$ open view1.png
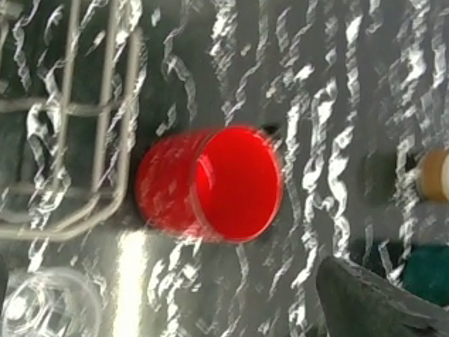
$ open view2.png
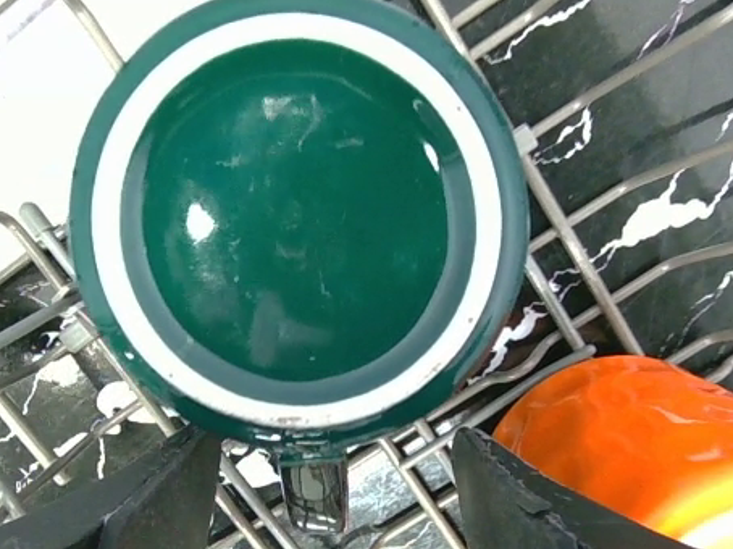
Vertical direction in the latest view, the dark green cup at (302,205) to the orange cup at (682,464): down.
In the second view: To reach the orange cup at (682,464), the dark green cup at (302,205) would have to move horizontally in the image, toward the right.
